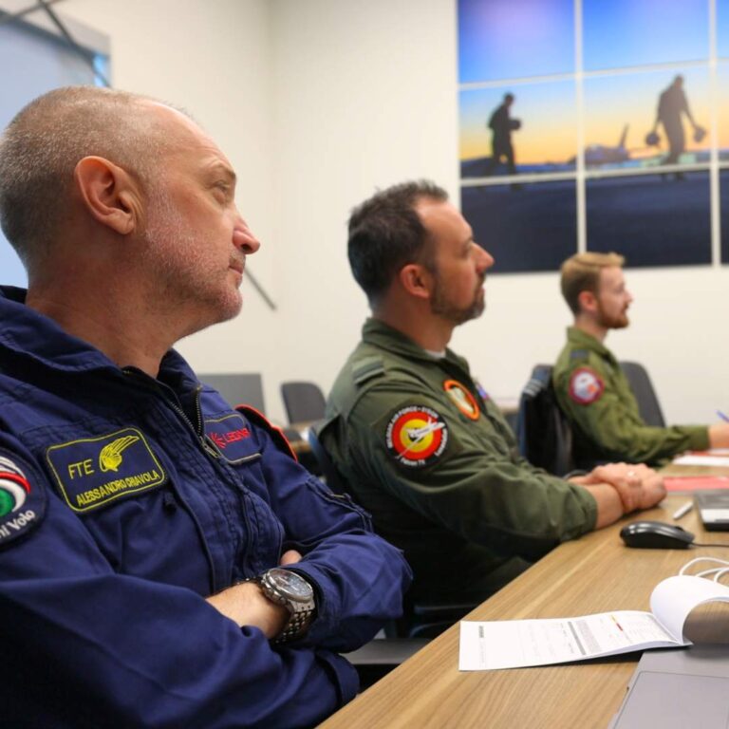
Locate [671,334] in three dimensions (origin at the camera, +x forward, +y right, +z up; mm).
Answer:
(5129, 1819, 177)

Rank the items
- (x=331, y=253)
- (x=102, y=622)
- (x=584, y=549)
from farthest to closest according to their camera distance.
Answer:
(x=331, y=253) > (x=584, y=549) > (x=102, y=622)

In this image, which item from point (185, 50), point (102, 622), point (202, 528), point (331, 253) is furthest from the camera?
point (331, 253)

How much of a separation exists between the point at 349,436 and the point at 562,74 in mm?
4270

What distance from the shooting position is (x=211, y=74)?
5.07 metres

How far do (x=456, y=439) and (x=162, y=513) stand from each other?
2.54 feet

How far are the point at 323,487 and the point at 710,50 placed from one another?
472 centimetres

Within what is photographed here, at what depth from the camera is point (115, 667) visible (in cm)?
77

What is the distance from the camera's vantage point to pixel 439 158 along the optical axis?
5555 mm

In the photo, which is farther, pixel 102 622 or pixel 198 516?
pixel 198 516

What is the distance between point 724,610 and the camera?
0.96m

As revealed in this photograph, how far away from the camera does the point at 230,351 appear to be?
517 cm

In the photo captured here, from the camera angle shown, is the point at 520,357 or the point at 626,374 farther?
the point at 520,357

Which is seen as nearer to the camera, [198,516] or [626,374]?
[198,516]

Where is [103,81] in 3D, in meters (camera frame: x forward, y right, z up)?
(4.18, -1.26, 1.37)

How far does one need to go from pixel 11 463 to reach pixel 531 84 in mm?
5089

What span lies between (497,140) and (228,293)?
4.58 meters

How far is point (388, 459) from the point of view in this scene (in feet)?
5.37

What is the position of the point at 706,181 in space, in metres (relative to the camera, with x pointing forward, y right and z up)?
(5.06, 2.00, 1.07)

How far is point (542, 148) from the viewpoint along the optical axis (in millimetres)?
5336

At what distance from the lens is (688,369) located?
509 cm

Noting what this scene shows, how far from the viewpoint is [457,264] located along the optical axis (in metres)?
2.05

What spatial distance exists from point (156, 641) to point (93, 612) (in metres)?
0.06
